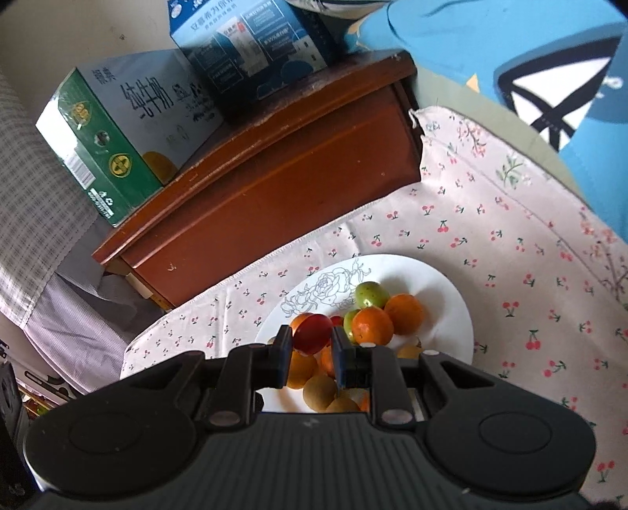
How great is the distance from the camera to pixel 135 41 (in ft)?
1.53

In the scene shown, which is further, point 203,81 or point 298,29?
point 203,81

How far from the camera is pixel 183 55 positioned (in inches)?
16.95

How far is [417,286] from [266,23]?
18.25 inches

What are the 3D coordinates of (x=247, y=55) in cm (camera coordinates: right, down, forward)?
(-11.1, -36.9, 41.3)

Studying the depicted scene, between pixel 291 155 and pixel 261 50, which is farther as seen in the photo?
pixel 261 50

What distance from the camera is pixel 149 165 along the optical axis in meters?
0.29

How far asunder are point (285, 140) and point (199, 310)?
10.61 inches

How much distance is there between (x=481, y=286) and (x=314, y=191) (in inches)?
8.75

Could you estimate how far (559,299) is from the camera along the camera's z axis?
16.6cm

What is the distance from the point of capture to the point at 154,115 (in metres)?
0.32

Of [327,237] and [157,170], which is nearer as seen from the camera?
[157,170]

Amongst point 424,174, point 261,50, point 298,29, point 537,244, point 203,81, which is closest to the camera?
point 537,244

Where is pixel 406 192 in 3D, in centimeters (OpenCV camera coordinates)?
(11.9, -8.7, 33.8)

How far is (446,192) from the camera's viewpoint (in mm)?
308

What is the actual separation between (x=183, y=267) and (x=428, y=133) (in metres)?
0.37

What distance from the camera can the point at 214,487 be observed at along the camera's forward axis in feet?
0.12

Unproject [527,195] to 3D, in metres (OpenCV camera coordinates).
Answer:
(0.164, -0.051, 0.171)

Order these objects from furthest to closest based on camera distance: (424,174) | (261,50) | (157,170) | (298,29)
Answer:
1. (261,50)
2. (298,29)
3. (424,174)
4. (157,170)

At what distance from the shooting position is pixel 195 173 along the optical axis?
298 mm

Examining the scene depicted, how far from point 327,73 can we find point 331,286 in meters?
0.27

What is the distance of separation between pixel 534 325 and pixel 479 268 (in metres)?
0.08

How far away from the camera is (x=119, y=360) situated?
0.56 meters
